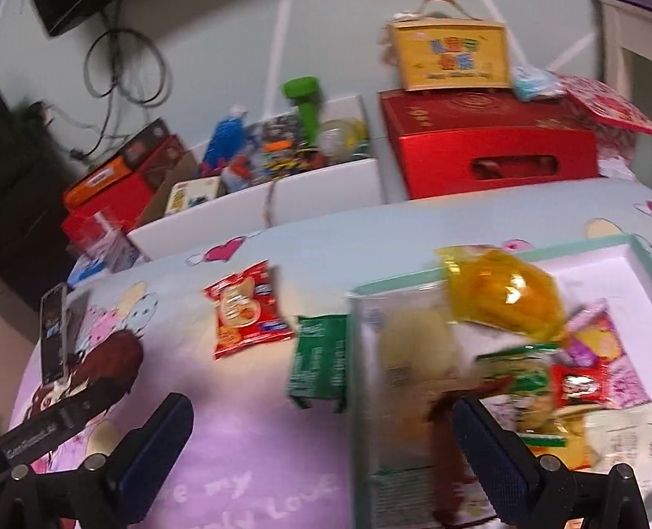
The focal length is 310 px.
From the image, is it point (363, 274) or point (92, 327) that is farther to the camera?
point (92, 327)

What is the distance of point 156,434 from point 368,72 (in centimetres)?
66.7

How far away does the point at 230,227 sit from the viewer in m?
0.440

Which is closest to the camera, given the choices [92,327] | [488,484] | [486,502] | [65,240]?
[488,484]

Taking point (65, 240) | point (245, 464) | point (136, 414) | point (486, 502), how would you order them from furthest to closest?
point (65, 240) → point (136, 414) → point (245, 464) → point (486, 502)

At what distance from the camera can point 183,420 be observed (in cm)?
8.7

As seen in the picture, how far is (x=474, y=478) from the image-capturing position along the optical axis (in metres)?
0.111

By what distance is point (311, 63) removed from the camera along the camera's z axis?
1.782 ft

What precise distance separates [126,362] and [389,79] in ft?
2.185

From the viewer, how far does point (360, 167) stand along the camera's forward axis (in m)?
0.374

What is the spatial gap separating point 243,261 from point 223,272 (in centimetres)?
2.7

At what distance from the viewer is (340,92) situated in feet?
1.923

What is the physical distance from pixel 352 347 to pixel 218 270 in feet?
0.700

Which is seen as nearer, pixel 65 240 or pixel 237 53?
pixel 237 53

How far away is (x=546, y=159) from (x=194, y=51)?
68.0 centimetres

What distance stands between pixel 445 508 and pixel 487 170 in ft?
1.342

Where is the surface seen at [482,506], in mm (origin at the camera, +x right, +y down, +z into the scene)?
(78, 113, 103)

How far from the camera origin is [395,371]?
188mm

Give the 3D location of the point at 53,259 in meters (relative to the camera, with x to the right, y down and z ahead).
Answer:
(-0.658, -0.040, 0.546)

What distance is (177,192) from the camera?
54.1 centimetres

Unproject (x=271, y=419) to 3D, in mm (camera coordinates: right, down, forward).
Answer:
(-43, 122, 222)

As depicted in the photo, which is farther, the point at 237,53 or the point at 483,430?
the point at 237,53

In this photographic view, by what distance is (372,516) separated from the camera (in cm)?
13.9
